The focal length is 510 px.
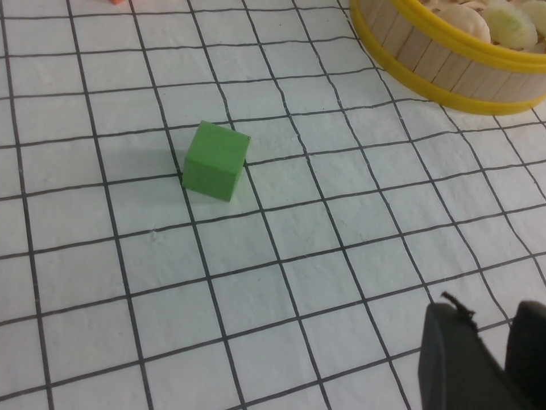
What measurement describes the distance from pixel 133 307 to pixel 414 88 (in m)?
0.31

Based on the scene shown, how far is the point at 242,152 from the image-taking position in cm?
34.9

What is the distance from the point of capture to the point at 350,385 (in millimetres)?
314

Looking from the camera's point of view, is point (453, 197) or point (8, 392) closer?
point (8, 392)

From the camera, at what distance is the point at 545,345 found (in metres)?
0.10

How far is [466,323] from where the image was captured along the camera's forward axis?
9.9 cm

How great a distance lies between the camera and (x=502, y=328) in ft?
1.18

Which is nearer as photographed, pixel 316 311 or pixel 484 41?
pixel 316 311

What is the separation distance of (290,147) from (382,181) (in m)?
0.08

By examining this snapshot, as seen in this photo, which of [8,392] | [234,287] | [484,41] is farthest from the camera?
[484,41]

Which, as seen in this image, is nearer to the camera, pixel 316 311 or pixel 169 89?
pixel 316 311

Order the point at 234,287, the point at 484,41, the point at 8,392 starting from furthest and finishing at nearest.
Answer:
the point at 484,41, the point at 234,287, the point at 8,392

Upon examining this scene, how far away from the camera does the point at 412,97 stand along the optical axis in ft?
1.55

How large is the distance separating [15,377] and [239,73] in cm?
28.2

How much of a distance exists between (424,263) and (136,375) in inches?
8.42

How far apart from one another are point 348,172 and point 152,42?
197 millimetres

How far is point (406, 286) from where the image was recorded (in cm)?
36.2

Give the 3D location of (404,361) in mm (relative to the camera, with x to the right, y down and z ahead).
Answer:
(85, 102, 330)

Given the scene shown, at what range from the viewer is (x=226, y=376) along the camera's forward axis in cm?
30.0

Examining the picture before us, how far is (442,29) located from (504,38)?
98mm

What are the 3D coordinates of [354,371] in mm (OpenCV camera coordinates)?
(51, 104, 319)

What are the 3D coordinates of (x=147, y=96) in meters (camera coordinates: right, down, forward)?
(-0.097, -0.084, 0.403)

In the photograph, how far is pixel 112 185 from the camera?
354 millimetres
